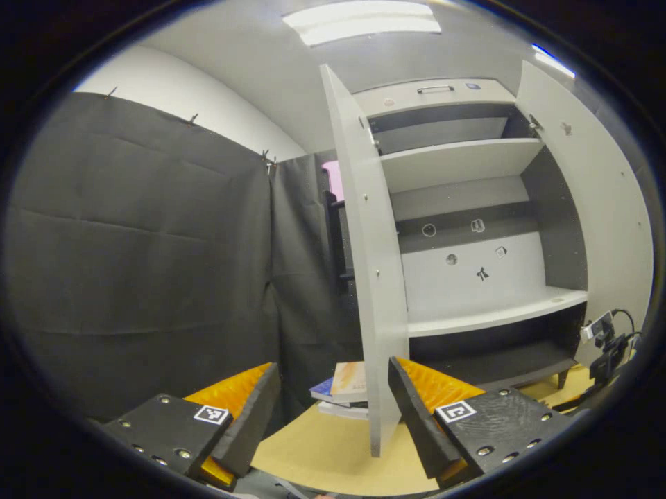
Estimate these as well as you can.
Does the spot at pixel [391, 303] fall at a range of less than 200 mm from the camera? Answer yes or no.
no
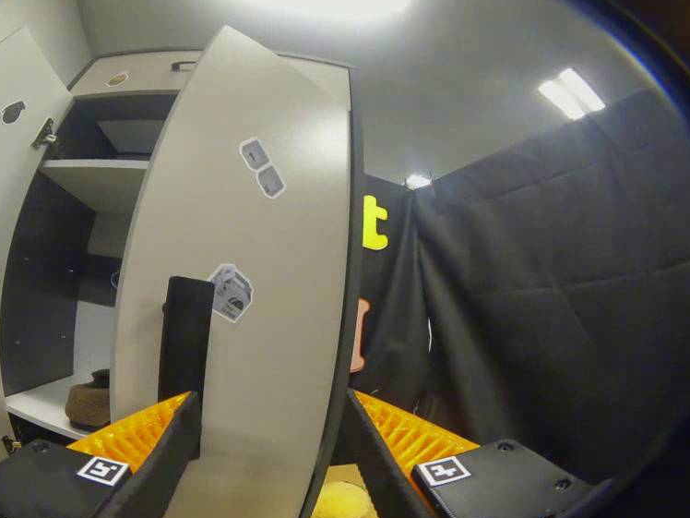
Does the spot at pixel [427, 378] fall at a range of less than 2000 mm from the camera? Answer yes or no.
yes
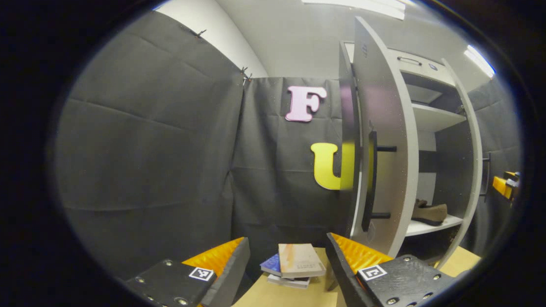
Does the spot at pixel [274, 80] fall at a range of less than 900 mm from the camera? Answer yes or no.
no
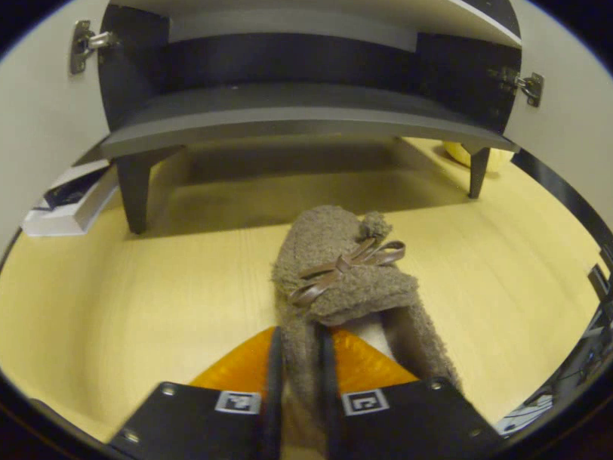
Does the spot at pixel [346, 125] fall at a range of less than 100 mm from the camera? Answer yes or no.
no
